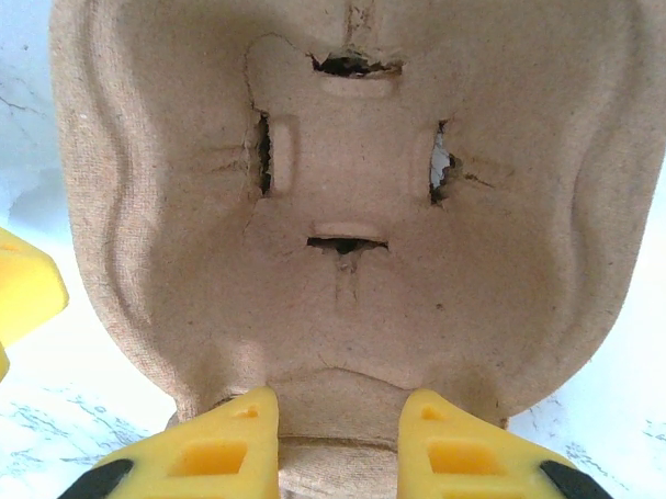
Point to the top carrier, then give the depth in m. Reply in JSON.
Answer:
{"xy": [358, 148], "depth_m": 0.119}

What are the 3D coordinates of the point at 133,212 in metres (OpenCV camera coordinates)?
(-0.041, -0.008, 0.088)

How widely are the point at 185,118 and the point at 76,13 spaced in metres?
0.027

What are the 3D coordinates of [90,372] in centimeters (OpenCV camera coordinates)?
(-10.8, 5.5, 19.2)

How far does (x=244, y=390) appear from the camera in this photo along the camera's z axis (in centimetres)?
10.0

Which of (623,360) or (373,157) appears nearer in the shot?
(373,157)

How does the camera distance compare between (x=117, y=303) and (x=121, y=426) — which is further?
(x=121, y=426)

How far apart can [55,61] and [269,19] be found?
4.6cm

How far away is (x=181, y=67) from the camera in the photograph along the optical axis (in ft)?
0.300

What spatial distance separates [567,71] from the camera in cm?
7.6

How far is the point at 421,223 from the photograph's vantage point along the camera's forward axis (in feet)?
0.393

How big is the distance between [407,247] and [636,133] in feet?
0.199

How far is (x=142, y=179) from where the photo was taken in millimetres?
87

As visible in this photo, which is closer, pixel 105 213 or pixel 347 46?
pixel 105 213

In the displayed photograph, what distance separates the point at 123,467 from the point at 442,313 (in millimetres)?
71

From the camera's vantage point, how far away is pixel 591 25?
0.071 metres

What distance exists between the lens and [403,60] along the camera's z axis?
0.356 feet

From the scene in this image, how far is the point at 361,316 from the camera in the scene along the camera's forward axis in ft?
0.346
